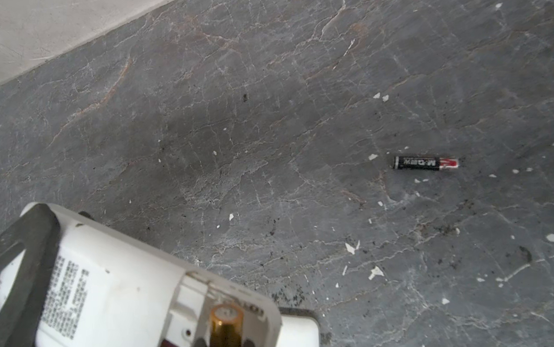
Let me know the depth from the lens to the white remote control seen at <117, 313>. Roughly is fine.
approx. 10 centimetres
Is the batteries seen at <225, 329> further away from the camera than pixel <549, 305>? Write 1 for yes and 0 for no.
0
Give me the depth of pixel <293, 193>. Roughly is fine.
approx. 28 centimetres
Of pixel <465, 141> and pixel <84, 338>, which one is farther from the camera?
pixel <465, 141>
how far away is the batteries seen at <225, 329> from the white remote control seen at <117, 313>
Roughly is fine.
approx. 5 centimetres
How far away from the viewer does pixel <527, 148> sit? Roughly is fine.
approx. 25 centimetres
